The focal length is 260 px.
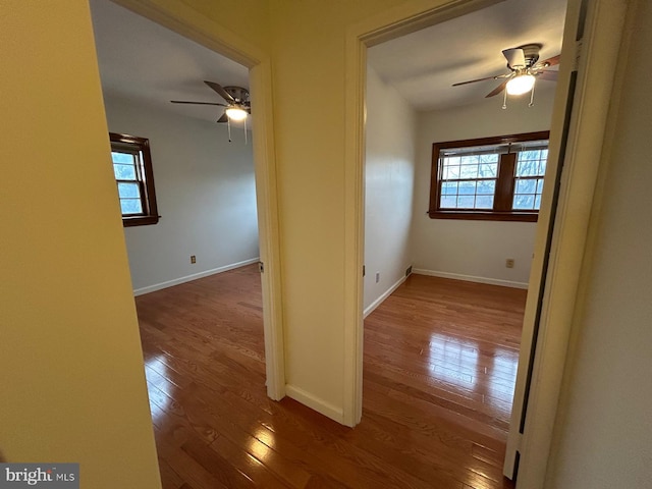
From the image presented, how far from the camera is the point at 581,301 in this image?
911mm

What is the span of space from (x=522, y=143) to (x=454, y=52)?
196cm

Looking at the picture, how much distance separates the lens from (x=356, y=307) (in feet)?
4.61

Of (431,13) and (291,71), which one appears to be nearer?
(431,13)

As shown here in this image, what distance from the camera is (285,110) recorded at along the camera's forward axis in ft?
4.65

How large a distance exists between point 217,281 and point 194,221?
1.06m

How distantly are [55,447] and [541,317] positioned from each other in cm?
147

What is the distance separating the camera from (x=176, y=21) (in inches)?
41.5

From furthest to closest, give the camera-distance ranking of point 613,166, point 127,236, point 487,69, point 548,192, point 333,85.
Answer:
1. point 127,236
2. point 487,69
3. point 333,85
4. point 548,192
5. point 613,166

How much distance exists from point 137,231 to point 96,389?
368cm

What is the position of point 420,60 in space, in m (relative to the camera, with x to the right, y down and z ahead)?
(0.85, -1.66, 2.36)

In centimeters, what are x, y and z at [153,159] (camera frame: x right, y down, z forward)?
(-242, -119, 367)

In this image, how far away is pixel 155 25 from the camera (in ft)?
5.97

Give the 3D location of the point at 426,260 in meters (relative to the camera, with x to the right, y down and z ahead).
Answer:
(1.66, 0.26, 4.34)

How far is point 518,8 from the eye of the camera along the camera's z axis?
5.60 feet

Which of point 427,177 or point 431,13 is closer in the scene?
point 431,13

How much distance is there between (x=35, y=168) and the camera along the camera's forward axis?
18.5 inches

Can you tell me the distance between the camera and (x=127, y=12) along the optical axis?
1.70m

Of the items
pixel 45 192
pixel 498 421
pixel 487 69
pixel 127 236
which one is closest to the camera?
pixel 45 192

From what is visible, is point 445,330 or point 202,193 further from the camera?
point 202,193

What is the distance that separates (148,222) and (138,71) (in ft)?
6.28

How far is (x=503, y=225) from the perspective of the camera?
146 inches

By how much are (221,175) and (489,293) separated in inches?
180
